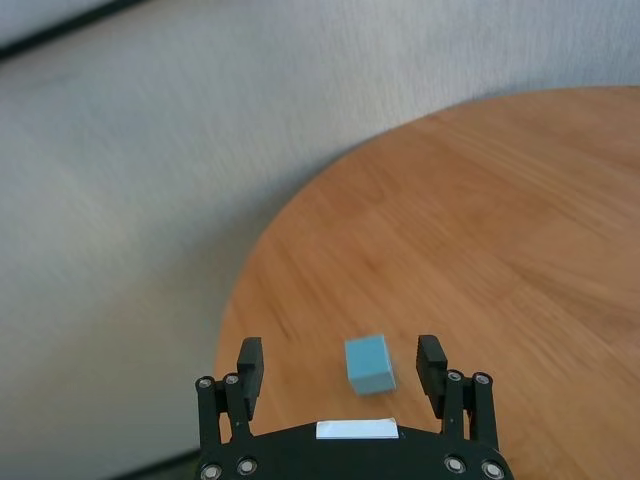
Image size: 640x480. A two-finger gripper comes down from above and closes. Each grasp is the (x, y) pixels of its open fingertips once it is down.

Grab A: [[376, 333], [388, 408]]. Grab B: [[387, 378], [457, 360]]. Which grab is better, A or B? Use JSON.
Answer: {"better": "A", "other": "finger_hits_object"}

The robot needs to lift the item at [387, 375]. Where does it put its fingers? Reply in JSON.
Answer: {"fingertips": [[339, 375], [406, 364]]}

